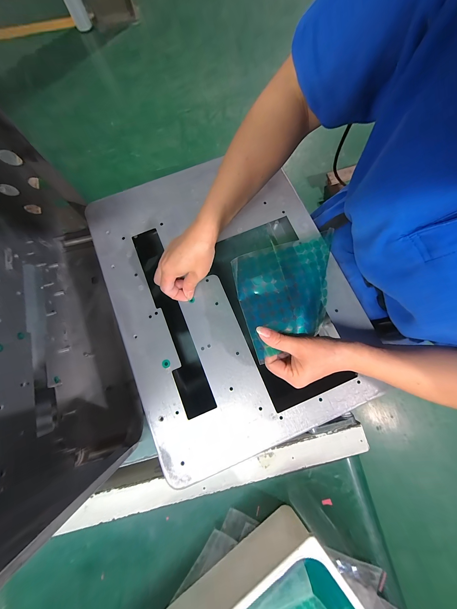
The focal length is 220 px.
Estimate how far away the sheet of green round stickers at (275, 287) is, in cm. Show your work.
Opposite edges: (273, 227), (273, 355)
Real size ≈ 16.9 cm
Size in pixels = 355 − 227 = 128 px
Depth = focal length × real size / size in pixels = 220 × 16.9 / 128 = 29.0 cm
